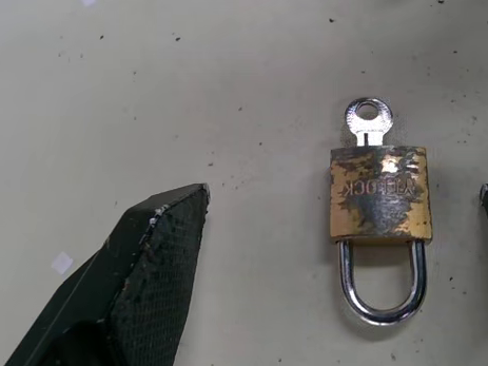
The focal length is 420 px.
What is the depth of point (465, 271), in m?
0.10
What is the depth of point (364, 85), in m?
0.12
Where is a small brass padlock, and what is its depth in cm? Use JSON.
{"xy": [381, 193], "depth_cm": 9.4}
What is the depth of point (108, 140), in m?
0.12
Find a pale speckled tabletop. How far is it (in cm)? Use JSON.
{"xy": [180, 39], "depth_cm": 13.6}
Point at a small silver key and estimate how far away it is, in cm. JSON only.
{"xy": [368, 121], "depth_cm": 11.1}
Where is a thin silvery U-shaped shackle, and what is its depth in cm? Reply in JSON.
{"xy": [418, 275], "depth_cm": 9.3}
